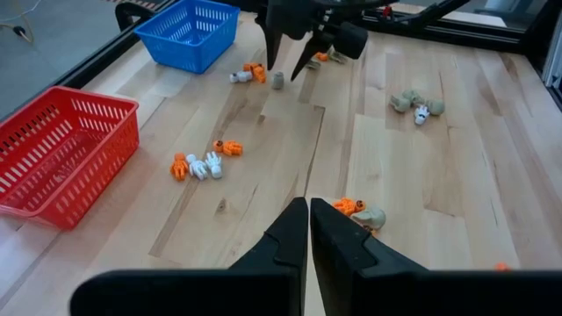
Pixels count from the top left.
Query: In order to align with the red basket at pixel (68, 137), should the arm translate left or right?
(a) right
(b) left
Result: (b) left
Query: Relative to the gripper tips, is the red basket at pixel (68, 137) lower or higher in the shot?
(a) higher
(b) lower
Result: (a) higher
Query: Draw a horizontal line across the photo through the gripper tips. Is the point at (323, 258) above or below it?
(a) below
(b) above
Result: (a) below
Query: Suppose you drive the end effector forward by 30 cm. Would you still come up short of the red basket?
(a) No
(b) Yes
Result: (a) No
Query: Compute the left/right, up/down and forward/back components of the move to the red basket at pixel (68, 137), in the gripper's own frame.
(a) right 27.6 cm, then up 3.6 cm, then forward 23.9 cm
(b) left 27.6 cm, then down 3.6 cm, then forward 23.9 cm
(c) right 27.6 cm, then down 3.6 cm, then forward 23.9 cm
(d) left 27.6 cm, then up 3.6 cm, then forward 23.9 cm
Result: (b) left 27.6 cm, then down 3.6 cm, then forward 23.9 cm
